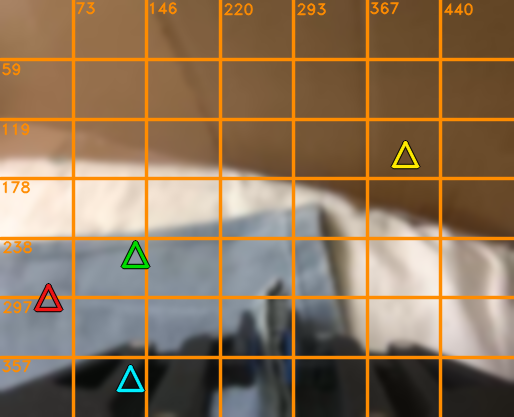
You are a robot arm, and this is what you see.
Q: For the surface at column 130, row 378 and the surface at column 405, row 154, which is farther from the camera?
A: the surface at column 405, row 154
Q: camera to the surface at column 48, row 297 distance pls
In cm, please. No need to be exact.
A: approx. 20 cm
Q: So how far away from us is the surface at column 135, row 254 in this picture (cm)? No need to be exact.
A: approx. 22 cm
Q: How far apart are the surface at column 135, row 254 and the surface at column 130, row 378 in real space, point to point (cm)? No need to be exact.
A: approx. 16 cm
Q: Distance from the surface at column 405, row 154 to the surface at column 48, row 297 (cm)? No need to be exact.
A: approx. 24 cm
